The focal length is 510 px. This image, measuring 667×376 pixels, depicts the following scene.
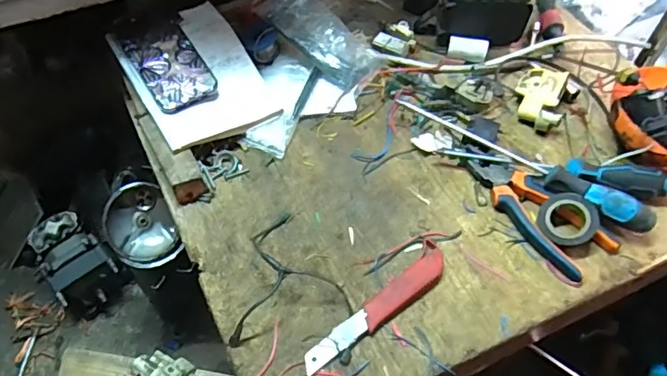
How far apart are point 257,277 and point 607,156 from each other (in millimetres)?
438

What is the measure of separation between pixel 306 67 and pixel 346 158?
153 millimetres

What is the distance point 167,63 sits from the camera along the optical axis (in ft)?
2.09

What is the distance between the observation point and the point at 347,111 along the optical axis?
2.245ft

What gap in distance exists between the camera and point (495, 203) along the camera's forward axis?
0.60 m

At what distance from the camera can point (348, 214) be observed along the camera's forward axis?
596 millimetres

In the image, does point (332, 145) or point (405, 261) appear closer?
point (405, 261)

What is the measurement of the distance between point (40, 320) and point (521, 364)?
79.0 cm

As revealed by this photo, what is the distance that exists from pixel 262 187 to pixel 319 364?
227 mm

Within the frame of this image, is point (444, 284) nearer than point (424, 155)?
Yes

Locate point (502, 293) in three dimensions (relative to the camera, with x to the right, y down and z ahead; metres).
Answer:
(0.174, 0.111, 0.548)

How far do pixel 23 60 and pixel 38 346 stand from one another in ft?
1.55

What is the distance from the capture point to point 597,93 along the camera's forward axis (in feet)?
2.31

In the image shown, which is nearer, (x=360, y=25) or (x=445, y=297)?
(x=445, y=297)

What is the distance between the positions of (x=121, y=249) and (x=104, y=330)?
224mm

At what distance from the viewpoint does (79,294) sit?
799 mm

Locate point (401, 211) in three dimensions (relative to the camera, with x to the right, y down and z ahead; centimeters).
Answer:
(7.7, 2.8, 60.1)

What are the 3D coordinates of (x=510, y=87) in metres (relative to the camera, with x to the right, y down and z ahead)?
(0.231, -0.132, 0.713)

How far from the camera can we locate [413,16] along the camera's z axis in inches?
31.43

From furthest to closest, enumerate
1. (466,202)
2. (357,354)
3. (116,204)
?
1. (116,204)
2. (466,202)
3. (357,354)

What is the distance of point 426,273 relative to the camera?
53.9 centimetres

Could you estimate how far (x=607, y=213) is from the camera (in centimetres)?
57.8

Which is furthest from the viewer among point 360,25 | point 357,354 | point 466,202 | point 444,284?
point 360,25
